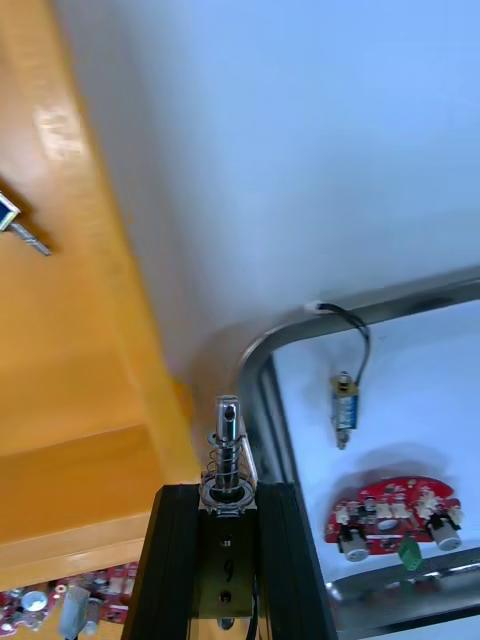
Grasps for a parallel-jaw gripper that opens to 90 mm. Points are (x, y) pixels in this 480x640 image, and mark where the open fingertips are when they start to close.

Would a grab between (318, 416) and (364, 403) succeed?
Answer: Yes

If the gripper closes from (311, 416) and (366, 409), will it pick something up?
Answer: Yes

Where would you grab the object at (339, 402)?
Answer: [[311, 416], [365, 410]]

